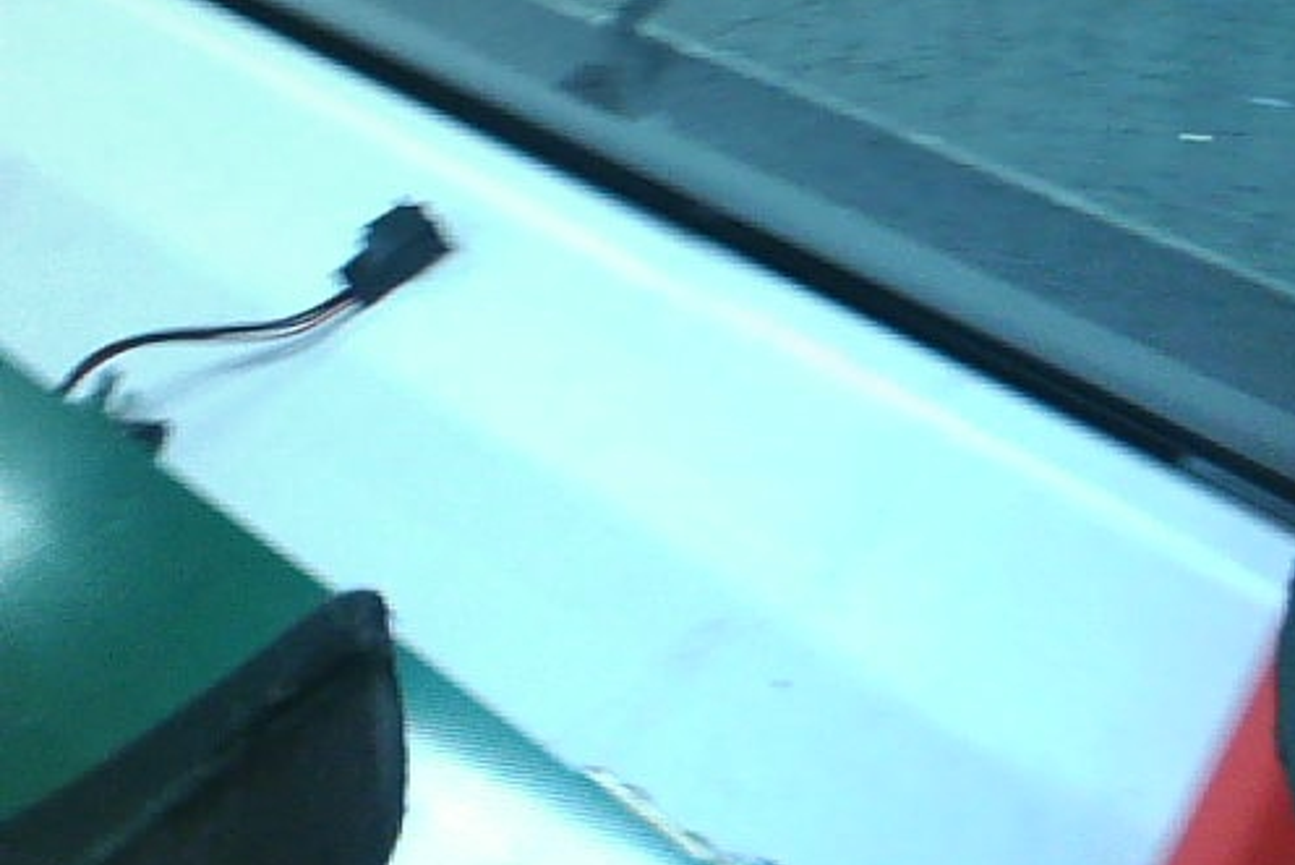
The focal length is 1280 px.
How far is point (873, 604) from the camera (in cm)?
34.9
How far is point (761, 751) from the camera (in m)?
0.320
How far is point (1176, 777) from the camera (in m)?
0.315
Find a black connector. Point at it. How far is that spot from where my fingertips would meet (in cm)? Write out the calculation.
Where the fingertips would meet: at (860, 675), depth ≈ 11.7 cm
Black connector: at (403, 241), depth ≈ 43.3 cm
Forward = object depth − fingertip depth = 43.3 − 11.7 = 31.6 cm
Right of the fingertips ≈ -14.5 cm
Down from the fingertips ≈ -5.9 cm
Distance = √(forward² + right² + down²) = √(31.6² + (-14.5)² + (-5.9)²) = 35.3 cm
